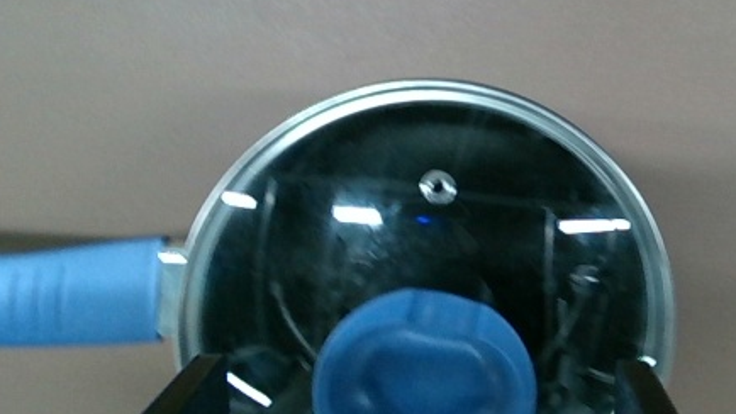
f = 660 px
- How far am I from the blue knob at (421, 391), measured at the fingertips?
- about 19 millimetres
